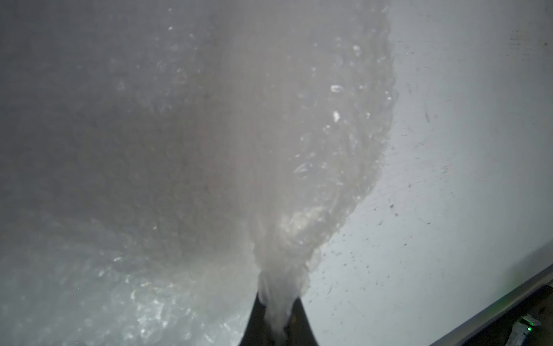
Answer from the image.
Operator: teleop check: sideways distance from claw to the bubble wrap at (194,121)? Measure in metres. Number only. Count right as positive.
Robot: -0.045
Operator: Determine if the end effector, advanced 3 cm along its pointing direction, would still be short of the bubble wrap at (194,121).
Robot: yes
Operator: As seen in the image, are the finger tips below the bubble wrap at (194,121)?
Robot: yes
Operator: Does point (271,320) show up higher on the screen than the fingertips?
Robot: no
